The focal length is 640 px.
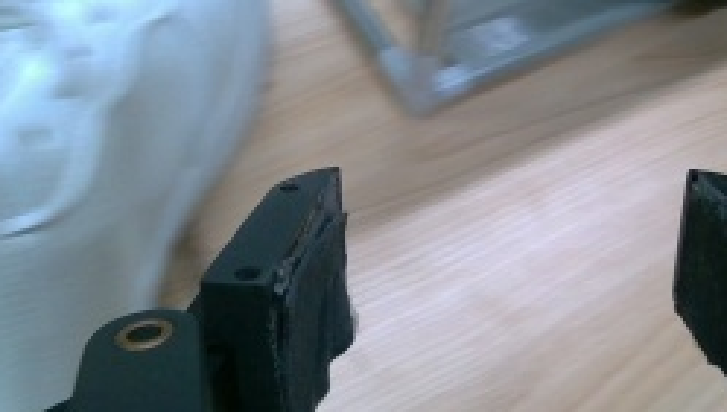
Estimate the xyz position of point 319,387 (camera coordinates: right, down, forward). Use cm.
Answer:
(-0.6, 2.5, 9.1)

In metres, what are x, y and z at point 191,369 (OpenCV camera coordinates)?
(-0.017, 0.017, 0.067)

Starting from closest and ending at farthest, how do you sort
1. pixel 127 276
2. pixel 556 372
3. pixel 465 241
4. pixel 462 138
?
pixel 127 276
pixel 556 372
pixel 465 241
pixel 462 138

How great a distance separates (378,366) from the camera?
0.20m

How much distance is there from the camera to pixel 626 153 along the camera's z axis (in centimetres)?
24.7

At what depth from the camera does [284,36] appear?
26.0 centimetres

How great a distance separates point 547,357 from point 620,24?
16.0 centimetres

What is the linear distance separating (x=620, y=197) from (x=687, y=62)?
8.7 centimetres

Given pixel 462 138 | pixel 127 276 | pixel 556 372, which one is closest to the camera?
pixel 127 276

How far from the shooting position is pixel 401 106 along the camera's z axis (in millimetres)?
249

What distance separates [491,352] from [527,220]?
0.05 metres

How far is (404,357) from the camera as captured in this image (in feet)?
0.67

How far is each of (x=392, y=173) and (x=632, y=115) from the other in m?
0.11

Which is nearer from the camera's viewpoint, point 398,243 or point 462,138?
point 398,243

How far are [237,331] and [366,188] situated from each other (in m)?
0.16

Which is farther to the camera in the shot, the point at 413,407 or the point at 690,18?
the point at 690,18

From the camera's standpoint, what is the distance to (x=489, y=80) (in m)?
0.26

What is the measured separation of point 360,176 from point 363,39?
6.3cm

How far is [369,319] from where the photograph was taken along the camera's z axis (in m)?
0.21

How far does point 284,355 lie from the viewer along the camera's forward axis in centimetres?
7.7

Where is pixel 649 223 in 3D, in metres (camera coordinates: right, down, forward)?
(0.110, 0.007, 0.232)

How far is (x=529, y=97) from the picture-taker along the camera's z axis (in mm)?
256
